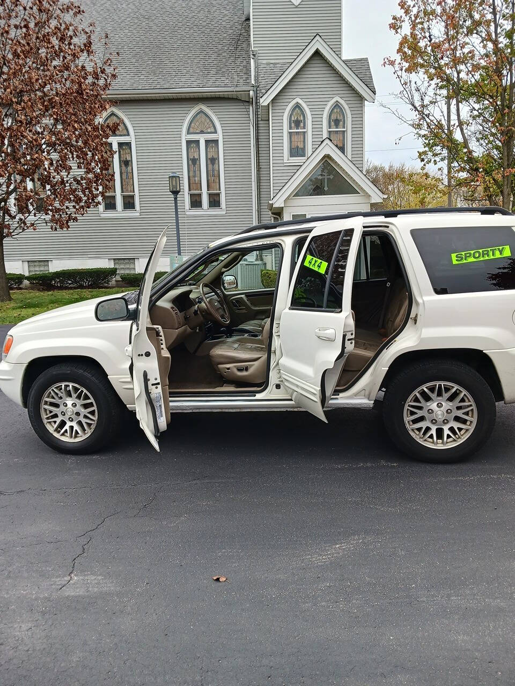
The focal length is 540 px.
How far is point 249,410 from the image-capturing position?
4.55 meters

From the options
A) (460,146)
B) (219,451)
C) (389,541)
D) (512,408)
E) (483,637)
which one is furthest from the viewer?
(460,146)

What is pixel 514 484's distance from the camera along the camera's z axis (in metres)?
4.00

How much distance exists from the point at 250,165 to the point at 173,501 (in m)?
18.9

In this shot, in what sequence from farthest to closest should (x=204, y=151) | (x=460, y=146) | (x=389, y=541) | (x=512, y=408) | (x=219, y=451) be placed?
(x=204, y=151)
(x=460, y=146)
(x=512, y=408)
(x=219, y=451)
(x=389, y=541)

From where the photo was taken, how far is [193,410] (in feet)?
15.0

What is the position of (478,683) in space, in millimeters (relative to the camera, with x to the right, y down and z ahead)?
(913, 1410, 2213)

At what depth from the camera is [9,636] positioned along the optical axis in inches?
101

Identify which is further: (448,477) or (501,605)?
(448,477)

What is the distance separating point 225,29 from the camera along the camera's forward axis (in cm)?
2241

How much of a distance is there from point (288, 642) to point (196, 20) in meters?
25.9

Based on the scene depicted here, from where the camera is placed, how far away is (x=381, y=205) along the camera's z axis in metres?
48.5

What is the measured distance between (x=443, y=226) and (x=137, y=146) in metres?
19.2

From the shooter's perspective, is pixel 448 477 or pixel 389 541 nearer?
pixel 389 541

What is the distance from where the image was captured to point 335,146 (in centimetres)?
1702

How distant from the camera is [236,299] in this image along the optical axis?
6.43m

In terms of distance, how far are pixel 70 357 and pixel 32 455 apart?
98 cm

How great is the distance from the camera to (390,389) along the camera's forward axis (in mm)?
4336

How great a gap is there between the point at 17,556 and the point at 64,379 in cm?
168

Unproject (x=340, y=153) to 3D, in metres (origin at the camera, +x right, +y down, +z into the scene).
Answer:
(2.65, -6.08, 17.11)

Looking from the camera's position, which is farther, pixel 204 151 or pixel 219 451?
pixel 204 151

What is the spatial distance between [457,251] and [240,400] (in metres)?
2.14

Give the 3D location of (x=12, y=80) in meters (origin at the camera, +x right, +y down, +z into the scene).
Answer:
(-6.59, -7.08, 14.41)
